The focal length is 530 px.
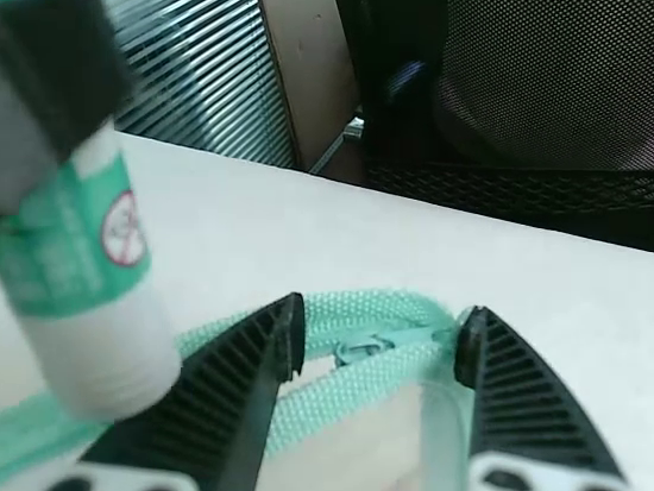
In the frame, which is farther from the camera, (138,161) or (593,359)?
(138,161)

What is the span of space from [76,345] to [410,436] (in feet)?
0.732

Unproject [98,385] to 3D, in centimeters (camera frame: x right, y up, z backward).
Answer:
(-3.4, -2.1, -8.2)

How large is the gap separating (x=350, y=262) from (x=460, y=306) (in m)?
0.073

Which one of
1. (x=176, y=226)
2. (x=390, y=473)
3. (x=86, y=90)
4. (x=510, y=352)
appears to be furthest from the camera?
(x=176, y=226)

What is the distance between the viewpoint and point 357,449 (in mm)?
268

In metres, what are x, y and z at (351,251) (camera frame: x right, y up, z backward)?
(0.016, -0.004, -0.342)

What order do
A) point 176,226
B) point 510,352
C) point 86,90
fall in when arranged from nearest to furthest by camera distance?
point 86,90 < point 510,352 < point 176,226

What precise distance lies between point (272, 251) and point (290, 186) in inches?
2.25

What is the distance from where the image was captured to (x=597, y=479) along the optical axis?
3.10 inches

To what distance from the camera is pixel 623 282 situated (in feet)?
1.040

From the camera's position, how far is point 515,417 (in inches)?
3.61

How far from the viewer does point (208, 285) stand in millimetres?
334

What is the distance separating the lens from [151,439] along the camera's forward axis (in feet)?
0.279

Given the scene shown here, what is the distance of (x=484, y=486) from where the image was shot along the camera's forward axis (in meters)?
0.078

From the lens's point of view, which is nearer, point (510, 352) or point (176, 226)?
point (510, 352)

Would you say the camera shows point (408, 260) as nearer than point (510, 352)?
No

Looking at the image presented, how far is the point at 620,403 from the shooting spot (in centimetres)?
27.6

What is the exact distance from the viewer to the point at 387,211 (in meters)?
0.360

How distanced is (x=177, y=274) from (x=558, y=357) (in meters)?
0.229

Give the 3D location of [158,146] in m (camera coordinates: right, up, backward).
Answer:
(-0.128, 0.075, -0.410)

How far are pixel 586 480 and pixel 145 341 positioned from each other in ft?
0.227

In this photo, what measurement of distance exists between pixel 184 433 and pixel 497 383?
0.058 m
